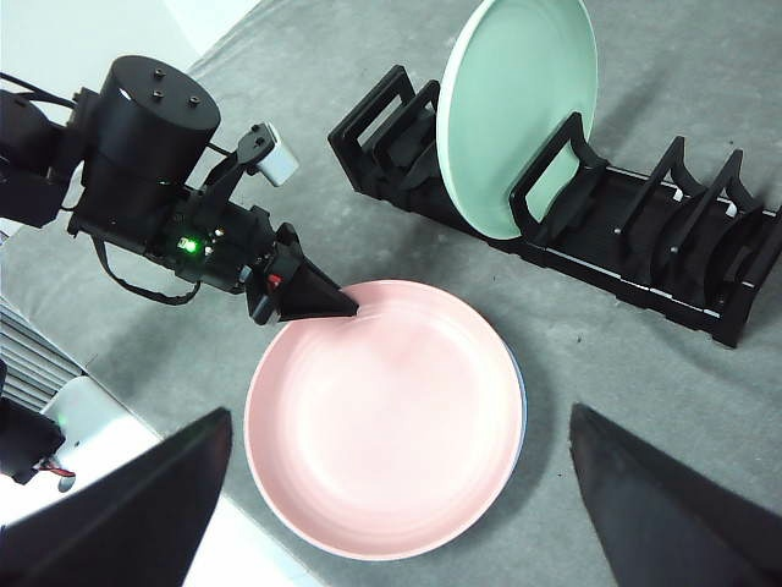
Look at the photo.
[request] Vertically, in the gripper's view, how far is the green plate at pixel column 522, row 61 from the jaws' center line? (Unit: cm) Reply in plain English.
[reply] In the wrist view, the vertical jog that puts the tool tip in line with the green plate at pixel column 522, row 61 is 8.3 centimeters up.
[request] Relative to the gripper, how far over to the left or right is the pink plate at pixel column 384, row 416? (Unit: cm) Reply in plain English.
[reply] Measured left/right from the fingertips, the pink plate at pixel column 384, row 416 sits 1.4 centimeters to the left.
[request] Let me know the depth of the pink plate at pixel column 384, row 416. (Unit: cm) Reply in plain English.
[reply] The range from the camera to the pink plate at pixel column 384, row 416 is 44.5 centimeters.
